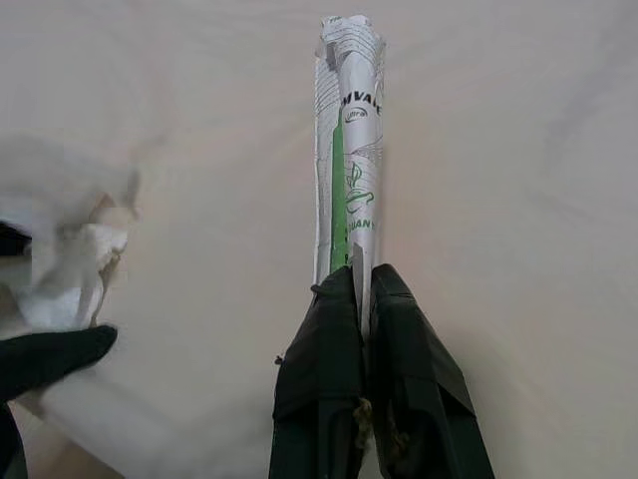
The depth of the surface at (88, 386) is 0.14 meters.
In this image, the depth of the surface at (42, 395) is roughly 0.15 meters.
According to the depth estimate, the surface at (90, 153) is 0.20 meters from the camera.
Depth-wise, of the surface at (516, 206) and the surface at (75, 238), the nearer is the surface at (516, 206).
